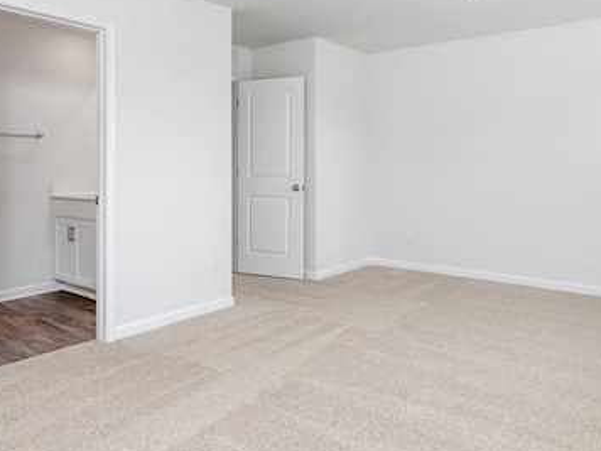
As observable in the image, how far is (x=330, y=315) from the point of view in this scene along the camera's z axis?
156 inches

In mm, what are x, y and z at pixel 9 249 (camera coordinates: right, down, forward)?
(-2421, 197, 4460)

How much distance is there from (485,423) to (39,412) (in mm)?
1873

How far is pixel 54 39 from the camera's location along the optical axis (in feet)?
15.3

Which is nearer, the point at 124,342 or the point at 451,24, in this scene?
the point at 124,342

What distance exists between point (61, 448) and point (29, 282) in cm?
299

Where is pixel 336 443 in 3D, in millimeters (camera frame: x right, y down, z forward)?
(135, 823, 2068)

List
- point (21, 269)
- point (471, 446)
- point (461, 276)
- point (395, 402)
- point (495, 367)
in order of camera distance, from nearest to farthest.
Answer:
point (471, 446), point (395, 402), point (495, 367), point (21, 269), point (461, 276)

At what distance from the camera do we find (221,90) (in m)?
4.04

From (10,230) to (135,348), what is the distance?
206 cm

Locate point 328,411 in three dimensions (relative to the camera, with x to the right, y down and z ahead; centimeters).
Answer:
(12, 80, 235)

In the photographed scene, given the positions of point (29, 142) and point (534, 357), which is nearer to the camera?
point (534, 357)

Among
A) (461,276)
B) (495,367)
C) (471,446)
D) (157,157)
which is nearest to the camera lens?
(471,446)

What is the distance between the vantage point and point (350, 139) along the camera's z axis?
5686 mm

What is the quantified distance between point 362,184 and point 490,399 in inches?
143

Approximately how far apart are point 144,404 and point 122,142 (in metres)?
1.65

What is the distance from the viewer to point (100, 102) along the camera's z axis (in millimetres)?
3240

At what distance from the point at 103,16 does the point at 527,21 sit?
3336mm

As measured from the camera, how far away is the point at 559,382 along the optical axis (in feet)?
8.90

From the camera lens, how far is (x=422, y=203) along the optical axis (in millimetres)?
5616

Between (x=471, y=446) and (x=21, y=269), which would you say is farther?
(x=21, y=269)

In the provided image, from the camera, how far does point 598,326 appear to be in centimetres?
371

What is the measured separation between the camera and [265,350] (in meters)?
3.15
